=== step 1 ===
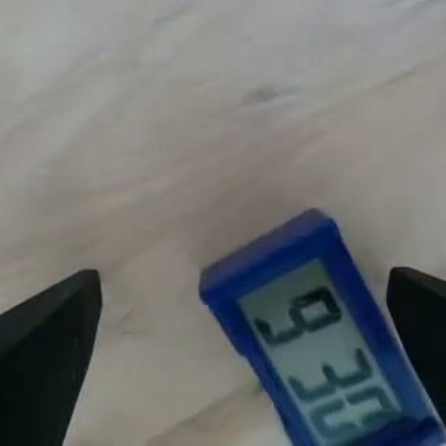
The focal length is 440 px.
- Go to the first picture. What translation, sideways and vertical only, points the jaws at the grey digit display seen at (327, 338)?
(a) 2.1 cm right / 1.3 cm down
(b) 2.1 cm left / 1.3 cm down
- (a)
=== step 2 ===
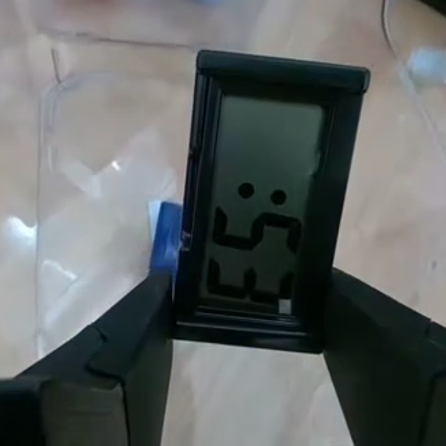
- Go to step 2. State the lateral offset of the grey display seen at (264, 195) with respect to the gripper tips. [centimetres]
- 0.4 cm right
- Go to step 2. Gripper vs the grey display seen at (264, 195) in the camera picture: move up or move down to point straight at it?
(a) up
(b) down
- (a)
